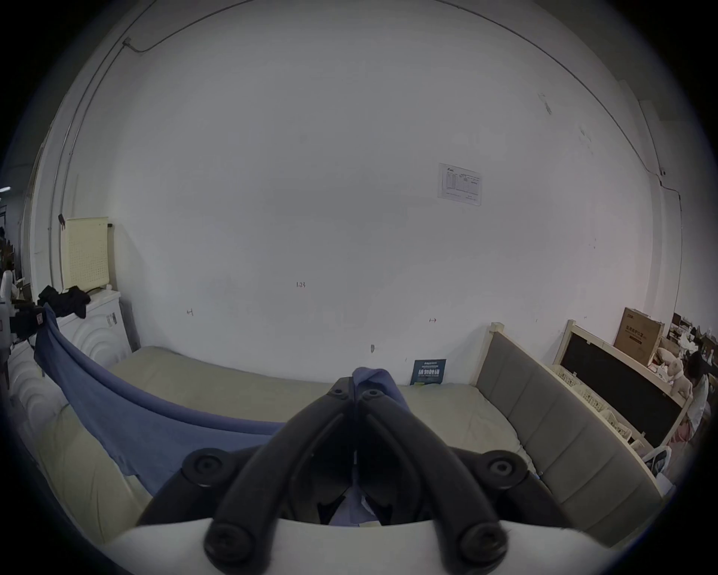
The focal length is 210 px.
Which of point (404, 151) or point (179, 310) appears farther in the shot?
point (179, 310)

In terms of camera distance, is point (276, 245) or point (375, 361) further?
point (375, 361)

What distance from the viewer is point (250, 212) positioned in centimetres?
80.6

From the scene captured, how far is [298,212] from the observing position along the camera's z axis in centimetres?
81.9

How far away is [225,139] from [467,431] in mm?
1648

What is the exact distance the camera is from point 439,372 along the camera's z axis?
3.320 ft

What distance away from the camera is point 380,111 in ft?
2.363

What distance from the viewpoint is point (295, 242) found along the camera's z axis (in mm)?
845

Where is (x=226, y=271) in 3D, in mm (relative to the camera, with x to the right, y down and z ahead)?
(-612, -77, 857)

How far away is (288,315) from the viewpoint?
912 mm

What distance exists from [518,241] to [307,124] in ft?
3.771

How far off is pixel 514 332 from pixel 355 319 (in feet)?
2.991

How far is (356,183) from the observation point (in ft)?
2.628

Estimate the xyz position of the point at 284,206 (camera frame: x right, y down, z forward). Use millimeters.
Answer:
(-309, -337, 810)

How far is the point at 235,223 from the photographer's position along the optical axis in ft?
2.666

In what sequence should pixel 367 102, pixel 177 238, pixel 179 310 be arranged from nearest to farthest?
pixel 367 102
pixel 177 238
pixel 179 310

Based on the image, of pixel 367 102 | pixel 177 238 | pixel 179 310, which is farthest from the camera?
pixel 179 310

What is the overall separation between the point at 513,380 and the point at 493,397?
0.154 meters

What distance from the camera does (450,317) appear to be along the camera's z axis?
3.109ft

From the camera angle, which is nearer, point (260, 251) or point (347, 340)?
point (260, 251)

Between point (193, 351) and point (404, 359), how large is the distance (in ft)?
3.835

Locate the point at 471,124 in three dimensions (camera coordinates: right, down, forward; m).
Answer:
(0.542, -0.787, 0.732)

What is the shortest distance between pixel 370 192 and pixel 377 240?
0.201 m
